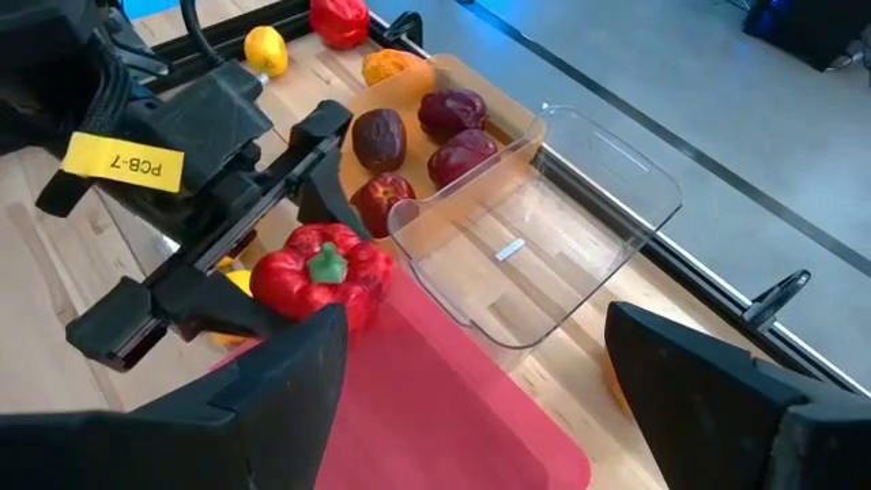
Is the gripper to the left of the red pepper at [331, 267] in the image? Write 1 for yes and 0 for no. 0
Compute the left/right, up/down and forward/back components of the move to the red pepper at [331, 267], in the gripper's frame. left: 70 mm; down: 36 mm; forward: 118 mm
